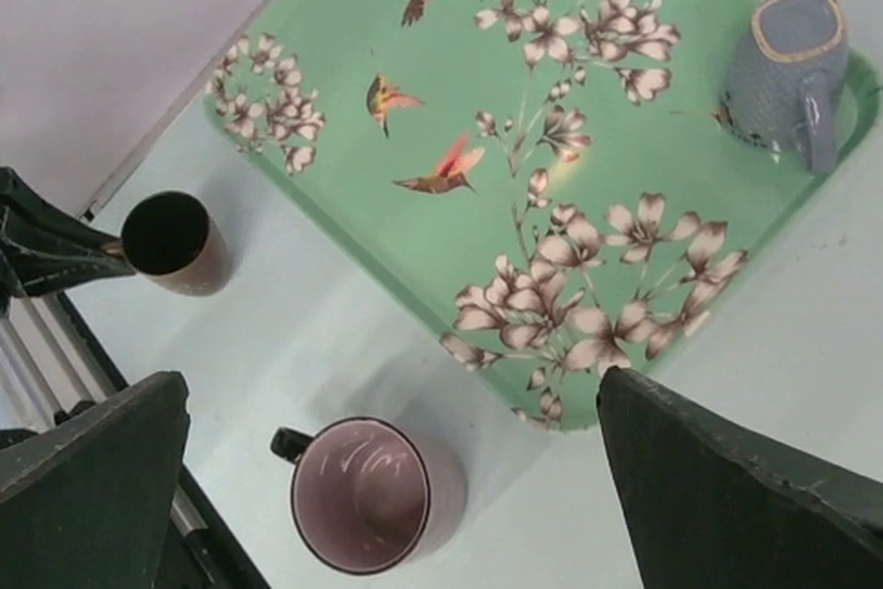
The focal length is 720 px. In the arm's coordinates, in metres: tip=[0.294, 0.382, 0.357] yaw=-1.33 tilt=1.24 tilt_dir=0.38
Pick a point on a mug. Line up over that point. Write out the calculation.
Mug: at (379, 492)
Where the gripper would land: (599, 488)
Error right in the picture ≈ -0.145 m
Error up in the picture ≈ 0.001 m
Picture right, in the arm's axes = (cos(yaw), sin(yaw)) = (cos(-1.33), sin(-1.33)) = (0.238, -0.971)
Picture up, in the arm's axes = (-sin(yaw), cos(yaw)) = (0.971, 0.238)
Move = error right · picture right + error up · picture up = -0.145 · (0.238, -0.971) + 0.001 · (0.971, 0.238) = (-0.034, 0.141) m
Target = tip + move = (0.294, 0.382) + (-0.034, 0.141) = (0.260, 0.523) m
Length of the move = √((-0.034)² + 0.141²) = 0.145 m
Lined up before the move (within 0.02 m)? 0.145 ≥ 0.02, so no
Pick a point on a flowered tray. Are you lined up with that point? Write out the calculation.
Flowered tray: at (481, 81)
Where the gripper would land: (599, 488)
Error right in the picture ≈ -0.057 m
Error up in the picture ≈ 0.299 m
Picture right, in the arm's axes = (cos(yaw), sin(yaw)) = (cos(-1.33), sin(-1.33)) = (0.238, -0.971)
Picture up, in the arm's axes = (-sin(yaw), cos(yaw)) = (0.971, 0.238)
Move = error right · picture right + error up · picture up = -0.057 · (0.238, -0.971) + 0.299 · (0.971, 0.238) = (0.277, 0.127) m
Target = tip + move = (0.294, 0.382) + (0.277, 0.127) = (0.571, 0.509) m
Length of the move = √(0.277² + 0.127²) = 0.305 m
Lined up (within 0.02 m)? 0.305 ≥ 0.02, so no
